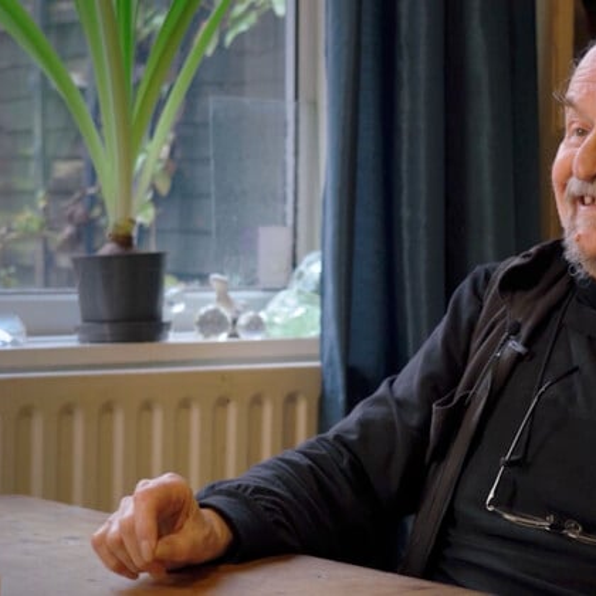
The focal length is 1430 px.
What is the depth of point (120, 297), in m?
2.525
